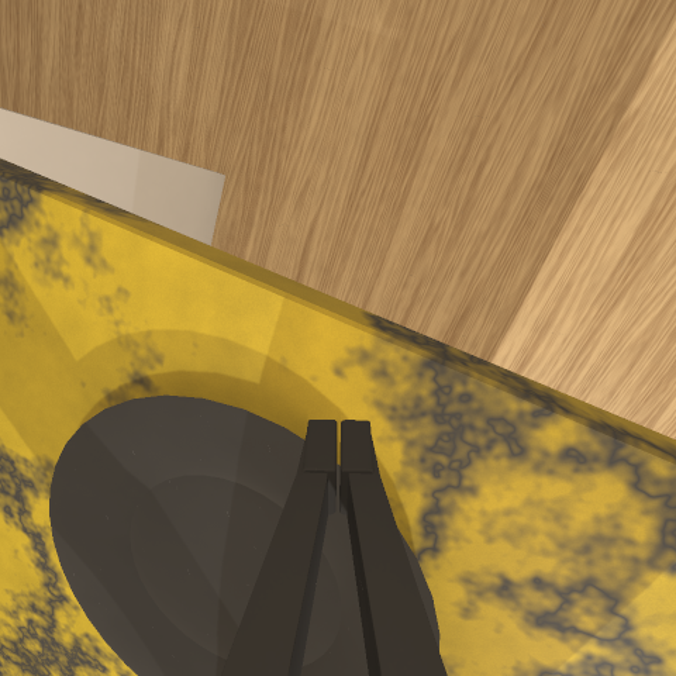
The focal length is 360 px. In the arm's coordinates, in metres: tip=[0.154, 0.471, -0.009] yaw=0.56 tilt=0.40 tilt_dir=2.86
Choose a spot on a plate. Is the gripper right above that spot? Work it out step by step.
Plate: at (193, 535)
Where the gripper would land: (366, 388)
Error right in the image ≈ -0.102 m
Error up in the image ≈ -0.108 m
Image right, in the arm's axes = (cos(yaw), sin(yaw)) = (cos(0.56), sin(0.56)) = (0.847, 0.531)
Image up, in the arm's axes = (-sin(yaw), cos(yaw)) = (-0.531, 0.847)
Move = error right × image right + error up × image up = -0.102 × (0.847, 0.531) + (-0.108) × (-0.531, 0.847) = (-0.029, -0.146) m
New position = tip + move = (0.154, 0.471) + (-0.029, -0.146) = (0.125, 0.325) m
Length of the move = √((-0.029)² + (-0.146)²) = 0.149 m
Lined up (within 0.02 m)? 0.149 ≥ 0.02, so no
